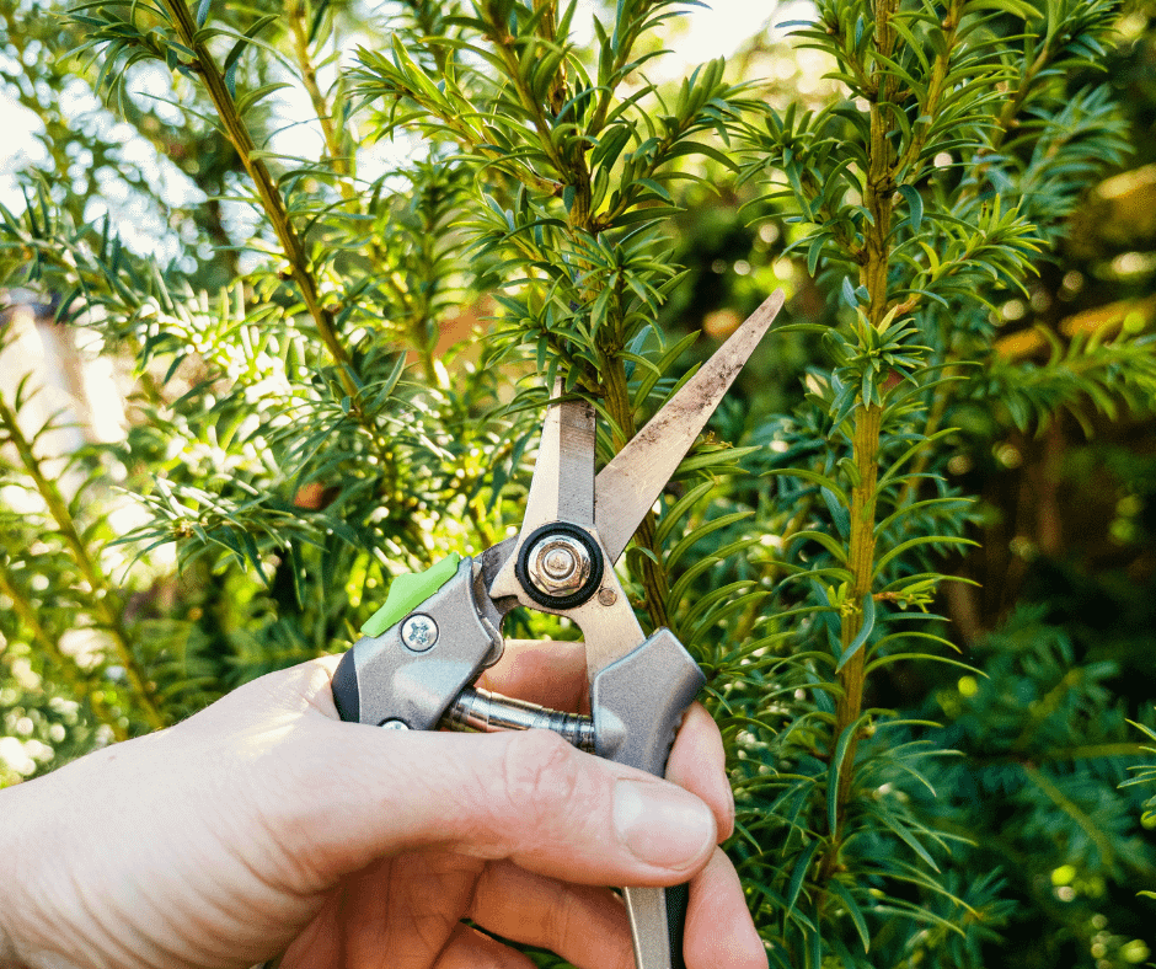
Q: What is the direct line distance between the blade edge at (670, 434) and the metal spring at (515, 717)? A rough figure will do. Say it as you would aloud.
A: Six centimetres.
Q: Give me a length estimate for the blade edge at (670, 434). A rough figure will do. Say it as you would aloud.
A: Five centimetres.
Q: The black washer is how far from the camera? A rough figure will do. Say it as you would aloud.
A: Seventeen centimetres.
